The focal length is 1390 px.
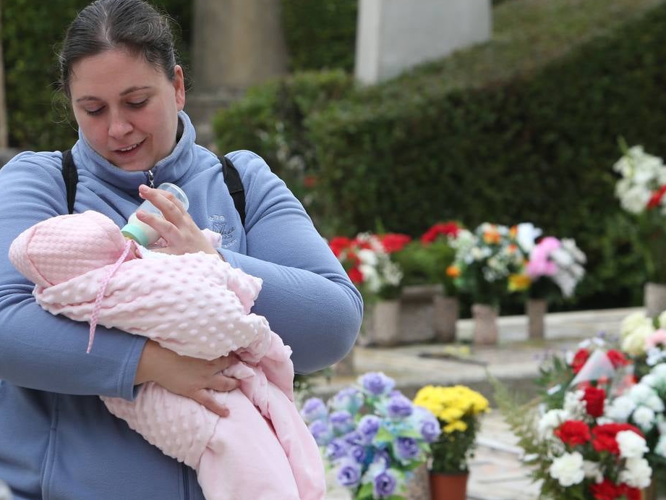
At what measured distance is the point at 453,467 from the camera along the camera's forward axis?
5309 mm

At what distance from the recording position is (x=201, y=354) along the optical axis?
80.1 inches

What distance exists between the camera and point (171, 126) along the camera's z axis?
2.29 metres

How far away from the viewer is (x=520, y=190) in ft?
36.4

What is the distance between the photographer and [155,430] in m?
2.05

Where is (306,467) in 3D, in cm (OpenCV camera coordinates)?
(-4, 34, 215)

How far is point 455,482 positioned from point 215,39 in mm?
12166

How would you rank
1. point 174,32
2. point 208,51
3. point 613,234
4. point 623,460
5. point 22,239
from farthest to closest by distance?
1. point 208,51
2. point 613,234
3. point 623,460
4. point 174,32
5. point 22,239

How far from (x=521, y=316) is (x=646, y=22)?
2.90 metres

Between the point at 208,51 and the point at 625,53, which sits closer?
the point at 625,53

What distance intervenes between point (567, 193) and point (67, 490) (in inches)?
378

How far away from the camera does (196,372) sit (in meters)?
2.06

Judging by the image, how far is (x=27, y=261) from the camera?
2046 millimetres

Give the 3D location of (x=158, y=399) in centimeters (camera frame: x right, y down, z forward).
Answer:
(-26, 22, 205)

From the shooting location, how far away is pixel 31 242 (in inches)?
80.3

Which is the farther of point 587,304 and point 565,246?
point 587,304

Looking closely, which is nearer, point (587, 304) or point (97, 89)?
point (97, 89)

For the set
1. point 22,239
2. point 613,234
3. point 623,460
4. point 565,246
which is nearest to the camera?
point 22,239

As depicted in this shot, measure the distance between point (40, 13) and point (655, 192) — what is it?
830 cm

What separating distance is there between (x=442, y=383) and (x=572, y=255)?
202 centimetres

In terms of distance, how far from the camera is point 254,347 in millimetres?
2113

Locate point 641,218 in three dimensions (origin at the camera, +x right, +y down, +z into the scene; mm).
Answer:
(2131, -220, 9627)

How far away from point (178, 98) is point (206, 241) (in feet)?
1.20
